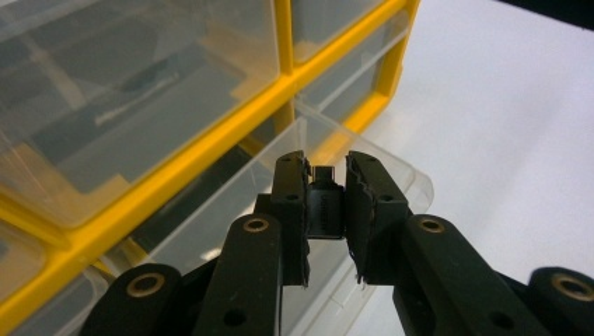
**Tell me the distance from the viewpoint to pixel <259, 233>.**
It's 7.0 centimeters away.

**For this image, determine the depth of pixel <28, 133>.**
It's 8.5 centimeters away.

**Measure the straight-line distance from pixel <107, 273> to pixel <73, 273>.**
I'd say 1.7 centimeters.

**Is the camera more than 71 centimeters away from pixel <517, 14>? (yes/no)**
No.

